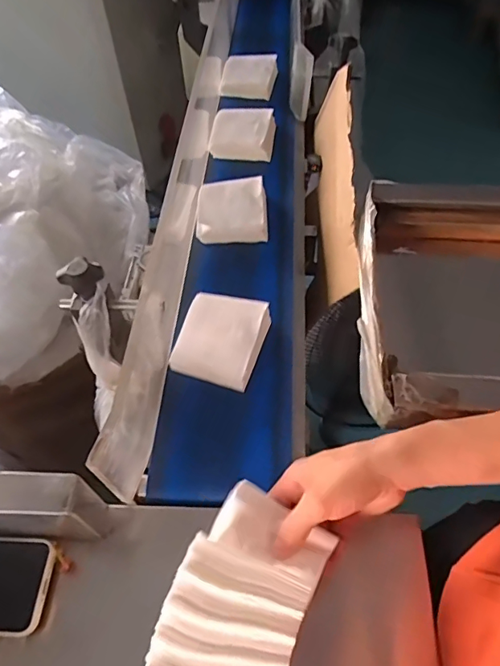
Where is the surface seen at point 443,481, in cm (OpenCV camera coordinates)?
(15.4, 11.8, 38.5)

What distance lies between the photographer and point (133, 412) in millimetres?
460

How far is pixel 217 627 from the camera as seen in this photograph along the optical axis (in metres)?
0.345

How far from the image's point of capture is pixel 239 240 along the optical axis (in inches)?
26.28

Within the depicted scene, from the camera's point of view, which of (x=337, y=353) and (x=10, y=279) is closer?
(x=10, y=279)

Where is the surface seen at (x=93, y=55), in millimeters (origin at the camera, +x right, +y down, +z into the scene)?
(-524, -931, 1623)

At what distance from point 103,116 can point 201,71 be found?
3.820 feet

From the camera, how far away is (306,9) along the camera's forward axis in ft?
3.629

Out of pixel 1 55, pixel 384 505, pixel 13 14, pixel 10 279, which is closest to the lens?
pixel 384 505

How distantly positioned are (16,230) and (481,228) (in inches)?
28.44

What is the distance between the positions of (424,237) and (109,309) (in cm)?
40.4

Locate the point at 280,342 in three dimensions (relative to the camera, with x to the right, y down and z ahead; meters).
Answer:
(0.036, 0.012, 0.579)

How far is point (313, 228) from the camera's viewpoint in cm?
72.2

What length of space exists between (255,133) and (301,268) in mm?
273

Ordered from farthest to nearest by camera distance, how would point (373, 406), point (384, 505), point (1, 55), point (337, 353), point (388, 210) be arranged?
point (1, 55) > point (337, 353) > point (388, 210) > point (373, 406) > point (384, 505)

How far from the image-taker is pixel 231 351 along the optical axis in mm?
543

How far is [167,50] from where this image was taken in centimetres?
163.4

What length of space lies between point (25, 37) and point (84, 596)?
6.226 feet

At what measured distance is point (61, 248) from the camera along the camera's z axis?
94.0cm

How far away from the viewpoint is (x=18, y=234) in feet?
2.671

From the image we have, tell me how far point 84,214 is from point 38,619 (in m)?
0.819

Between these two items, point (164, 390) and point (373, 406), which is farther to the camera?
point (164, 390)

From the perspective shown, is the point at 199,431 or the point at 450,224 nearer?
the point at 199,431
